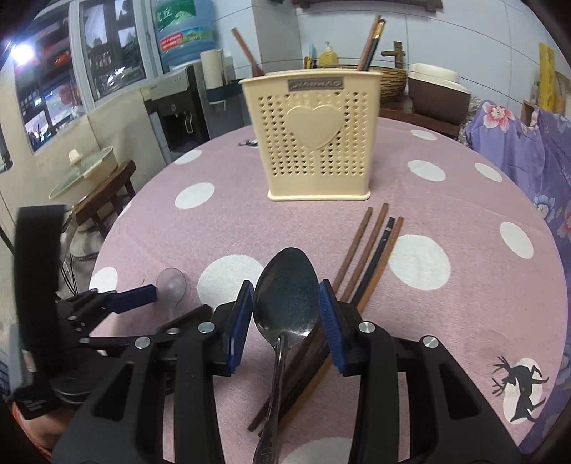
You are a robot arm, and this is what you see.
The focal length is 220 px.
What's the depth of the point at (345, 152) in this frame (millimeters)? Answer in JSON.
Answer: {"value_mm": 222}
Is the point at (418, 204) at less than 130 mm from the camera? Answer in JSON.
Answer: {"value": false}
Can you tell me which is farther away, the point at (149, 332) or the point at (338, 375)? Answer in JSON.
Answer: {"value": "point at (149, 332)"}
What's the distance to the point at (129, 241) from the camera position (millimeters)? Answer in JSON.
Answer: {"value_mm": 263}
Distance of the point at (170, 276) from the lens (millimeters)? Answer in JSON.
Answer: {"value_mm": 210}
From the camera, how far is the point at (439, 152) (millimeters)? Answer in JSON.
Answer: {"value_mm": 347}
Tell me the distance between the point at (338, 375) and the point at (170, 276). Report lengths in millimeters. Answer in JSON.
Answer: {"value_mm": 188}
